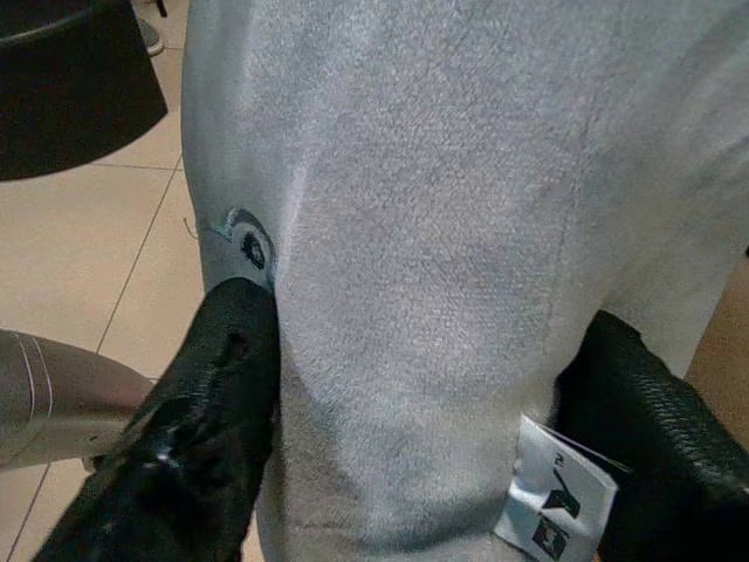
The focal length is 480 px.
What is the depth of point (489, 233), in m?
0.062
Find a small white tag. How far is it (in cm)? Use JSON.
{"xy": [550, 485], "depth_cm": 7.1}
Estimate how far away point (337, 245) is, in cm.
6.9
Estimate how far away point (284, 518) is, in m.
0.080
